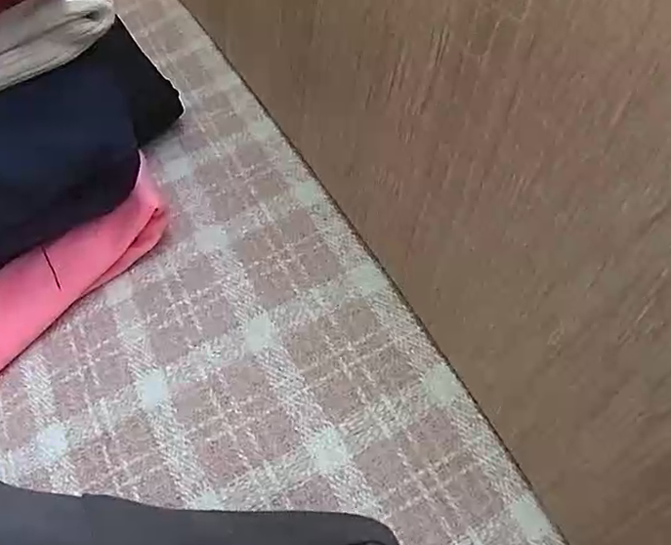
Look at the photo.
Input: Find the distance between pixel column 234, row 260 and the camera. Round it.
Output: 20 cm
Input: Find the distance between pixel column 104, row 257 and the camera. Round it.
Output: 20 cm
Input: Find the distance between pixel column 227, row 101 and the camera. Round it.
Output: 26 cm
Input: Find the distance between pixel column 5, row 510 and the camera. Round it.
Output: 14 cm
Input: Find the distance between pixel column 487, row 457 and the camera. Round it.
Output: 16 cm
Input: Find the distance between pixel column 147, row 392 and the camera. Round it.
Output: 18 cm
